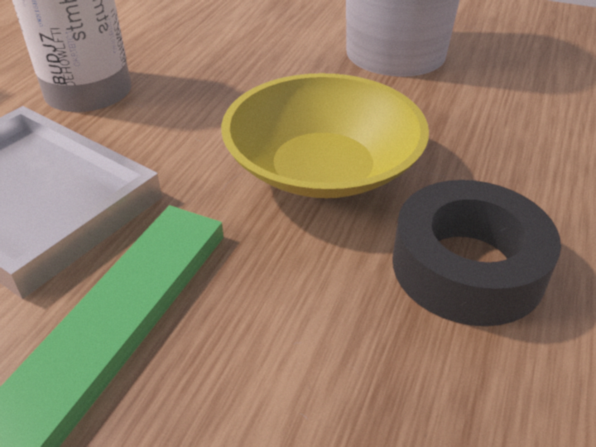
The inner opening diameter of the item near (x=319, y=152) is 78 millimeters.
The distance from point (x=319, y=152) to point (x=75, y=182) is 104 millimeters.
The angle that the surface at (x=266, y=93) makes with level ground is 63°.
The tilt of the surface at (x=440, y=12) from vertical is 4°.
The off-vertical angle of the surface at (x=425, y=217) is 90°.
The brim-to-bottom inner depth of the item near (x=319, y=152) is 19 millimeters.
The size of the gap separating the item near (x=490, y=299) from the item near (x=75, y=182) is 98 millimeters.
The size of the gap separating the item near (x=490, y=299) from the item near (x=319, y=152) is 9 millimeters.
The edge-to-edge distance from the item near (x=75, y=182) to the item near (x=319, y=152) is 30 millimeters.
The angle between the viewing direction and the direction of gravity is 48°.
